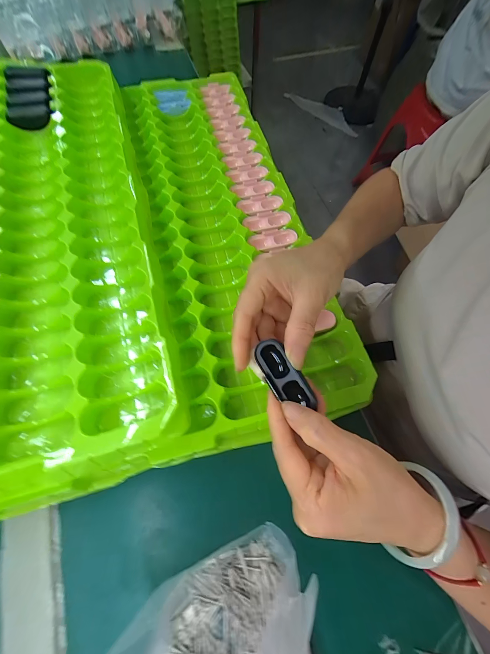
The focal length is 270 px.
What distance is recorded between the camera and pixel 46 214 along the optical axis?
1.033 feet

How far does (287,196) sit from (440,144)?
16.5cm

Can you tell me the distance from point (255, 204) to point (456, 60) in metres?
1.048

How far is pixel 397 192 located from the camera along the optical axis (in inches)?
12.27

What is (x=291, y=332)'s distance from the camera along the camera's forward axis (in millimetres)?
191

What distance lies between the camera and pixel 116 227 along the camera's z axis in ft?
1.080

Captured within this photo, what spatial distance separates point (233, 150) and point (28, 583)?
53.8 cm

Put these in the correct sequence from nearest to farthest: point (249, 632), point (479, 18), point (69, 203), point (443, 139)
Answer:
point (249, 632) < point (443, 139) < point (69, 203) < point (479, 18)

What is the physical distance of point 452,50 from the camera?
85.1 centimetres

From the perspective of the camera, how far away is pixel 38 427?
229 millimetres

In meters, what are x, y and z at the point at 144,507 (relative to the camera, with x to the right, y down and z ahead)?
(-0.095, 0.170, 0.249)

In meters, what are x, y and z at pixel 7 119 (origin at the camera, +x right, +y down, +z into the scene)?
(-0.319, -0.279, 0.357)

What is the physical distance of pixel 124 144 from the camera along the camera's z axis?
35.0cm

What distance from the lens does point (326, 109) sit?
5.278 feet

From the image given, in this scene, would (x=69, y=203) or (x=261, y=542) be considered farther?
(x=69, y=203)

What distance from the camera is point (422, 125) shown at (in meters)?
1.028

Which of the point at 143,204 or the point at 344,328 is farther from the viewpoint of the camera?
the point at 143,204

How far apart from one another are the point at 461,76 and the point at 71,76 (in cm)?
111.5

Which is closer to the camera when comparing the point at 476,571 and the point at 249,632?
the point at 476,571

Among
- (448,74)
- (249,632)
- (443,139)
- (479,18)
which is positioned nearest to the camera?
(249,632)

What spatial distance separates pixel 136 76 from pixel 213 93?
246 mm

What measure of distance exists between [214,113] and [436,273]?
42.3cm

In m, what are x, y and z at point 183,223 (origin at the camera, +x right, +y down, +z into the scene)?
(-0.077, -0.130, 0.335)
